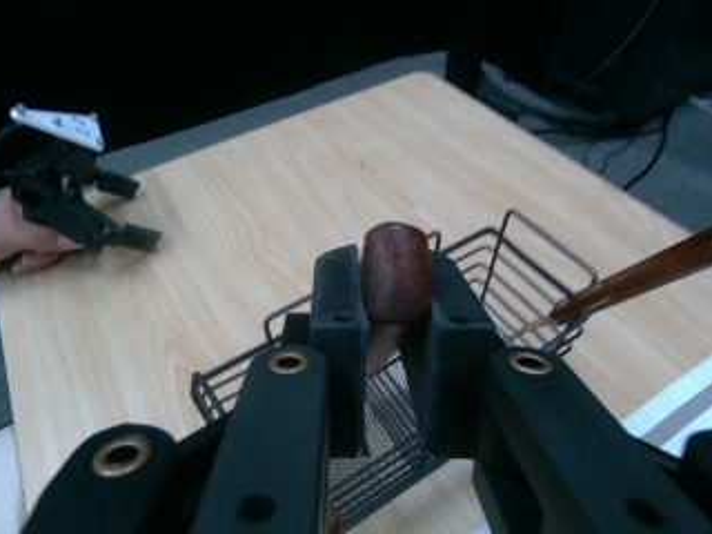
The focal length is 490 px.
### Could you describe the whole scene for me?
A black gripper in the foreground is holding something with a reddish-brown wooden end over a wire basket on a pale wooden table. Another item with a long brown handle leans on the basket at the right, and a hand with a second black gripper is at the left. The background is dark, with some cables near the upper right.

### So which is further, the surface at x=174, y=372 or the surface at x=637, y=90?
surface at x=637, y=90

### So how far is the surface at x=174, y=374 from the wooden utensil handle located at x=397, y=272? (in m)
0.35

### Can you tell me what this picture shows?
A black gripper holds an object with a dark brown wooden end above a black wire basket on a light wood table.

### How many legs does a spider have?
A spider has eight legs.

### Going by depth from the camera, is the wooden utensil handle located at x=397, y=272 the nearer one relative to the surface at x=174, y=374? Answer yes or no.
Yes

### is the surface at x=65, y=179 closer than 0.2 metres to the camera
Answer yes or no.
No

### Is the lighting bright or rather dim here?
Rather dim

